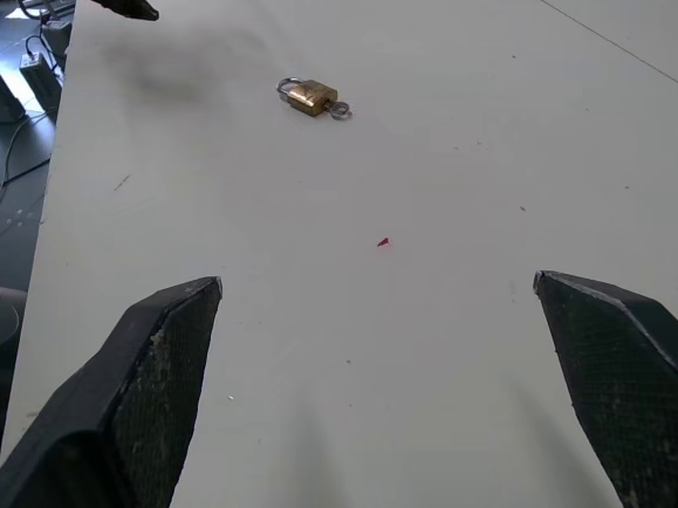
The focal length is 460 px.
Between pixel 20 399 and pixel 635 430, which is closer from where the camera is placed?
pixel 635 430

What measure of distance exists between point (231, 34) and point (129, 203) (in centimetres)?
18.5

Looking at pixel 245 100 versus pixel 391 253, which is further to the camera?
pixel 245 100

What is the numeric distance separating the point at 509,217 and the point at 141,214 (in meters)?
0.18

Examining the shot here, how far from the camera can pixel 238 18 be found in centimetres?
37.0

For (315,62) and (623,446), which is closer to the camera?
(623,446)

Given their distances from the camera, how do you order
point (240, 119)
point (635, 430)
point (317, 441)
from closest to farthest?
1. point (635, 430)
2. point (317, 441)
3. point (240, 119)

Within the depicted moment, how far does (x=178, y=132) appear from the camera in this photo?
27.8 cm

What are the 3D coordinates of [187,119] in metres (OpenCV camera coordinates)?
(-0.094, -0.084, 0.285)

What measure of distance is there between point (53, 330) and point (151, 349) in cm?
15.9

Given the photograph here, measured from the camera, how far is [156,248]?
0.22 metres

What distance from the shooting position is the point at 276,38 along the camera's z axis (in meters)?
0.34

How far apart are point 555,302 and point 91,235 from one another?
0.21 meters

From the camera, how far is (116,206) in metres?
0.24

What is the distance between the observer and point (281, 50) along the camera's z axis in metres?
0.33

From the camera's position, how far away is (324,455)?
0.15 m

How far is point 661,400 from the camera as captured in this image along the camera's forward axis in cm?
6.5

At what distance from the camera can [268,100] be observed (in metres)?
0.29

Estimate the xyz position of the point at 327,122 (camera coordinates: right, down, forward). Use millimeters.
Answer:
(-7, -79, 275)

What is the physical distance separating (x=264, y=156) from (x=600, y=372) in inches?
8.33

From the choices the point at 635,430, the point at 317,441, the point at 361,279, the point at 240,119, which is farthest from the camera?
the point at 240,119

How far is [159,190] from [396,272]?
13.6 centimetres

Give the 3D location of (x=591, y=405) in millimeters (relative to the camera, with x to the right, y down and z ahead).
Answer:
(45, 27, 82)
